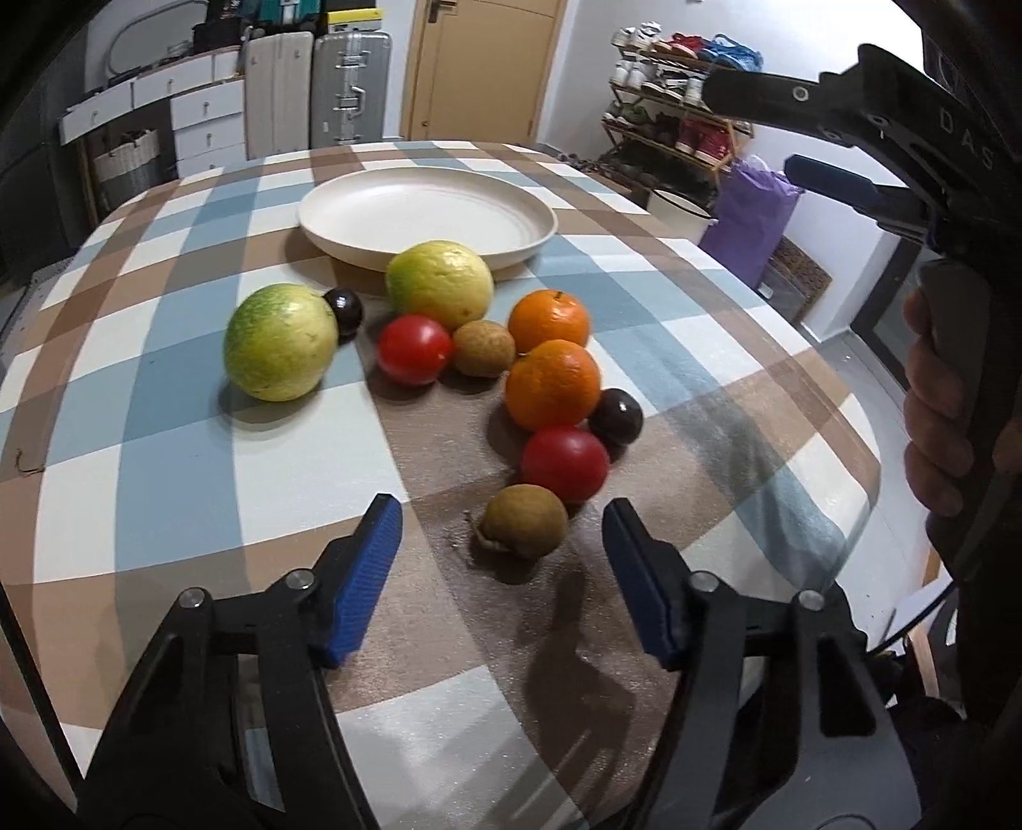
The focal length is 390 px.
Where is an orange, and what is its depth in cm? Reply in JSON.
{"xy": [552, 384], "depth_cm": 14.5}
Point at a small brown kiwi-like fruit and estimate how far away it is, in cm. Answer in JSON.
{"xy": [524, 521], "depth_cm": 11.9}
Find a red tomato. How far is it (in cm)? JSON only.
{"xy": [566, 462], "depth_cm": 13.4}
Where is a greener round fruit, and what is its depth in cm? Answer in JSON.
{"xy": [280, 350], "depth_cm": 12.9}
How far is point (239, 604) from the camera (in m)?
0.063
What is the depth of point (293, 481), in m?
0.134
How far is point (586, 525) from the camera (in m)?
0.144
